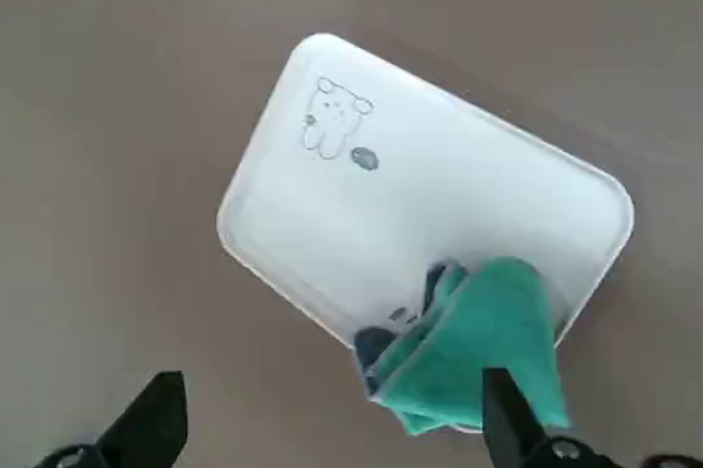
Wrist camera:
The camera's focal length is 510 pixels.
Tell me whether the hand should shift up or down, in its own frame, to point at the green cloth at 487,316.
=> Down
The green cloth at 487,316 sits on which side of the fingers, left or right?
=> Right
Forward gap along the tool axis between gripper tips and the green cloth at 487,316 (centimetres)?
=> Roughly 18.8 cm
